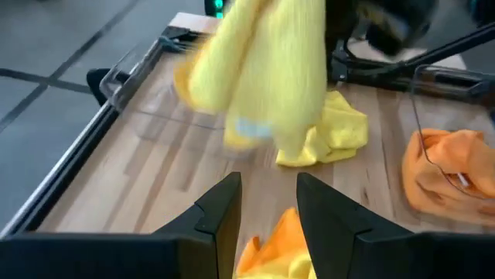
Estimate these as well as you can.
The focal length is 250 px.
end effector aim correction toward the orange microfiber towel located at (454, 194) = right: 284 mm; down: 138 mm
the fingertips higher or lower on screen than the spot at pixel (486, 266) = higher
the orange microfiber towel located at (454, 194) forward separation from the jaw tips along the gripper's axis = 214 mm
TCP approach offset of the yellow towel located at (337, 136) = 307 mm
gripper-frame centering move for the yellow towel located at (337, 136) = right: 139 mm; down: 80 mm
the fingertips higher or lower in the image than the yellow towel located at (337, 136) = lower
